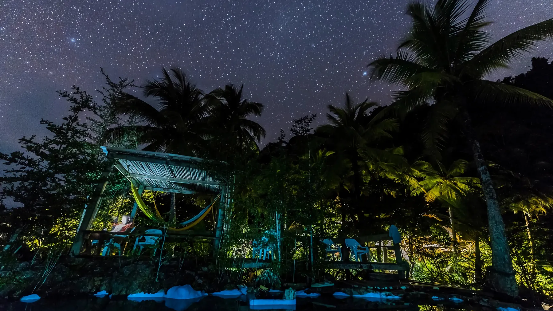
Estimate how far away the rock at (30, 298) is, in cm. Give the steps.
Edges: (20, 301), (39, 296)
Real span ≈ 37.0 cm
Span in the image = √((39 - 20)² + (301 - 296)²) = 20 px
Focal length ≈ 270 px
Distance = focal length × real span / span in the image = 270 × 37.0 / 20 = 499.5 cm
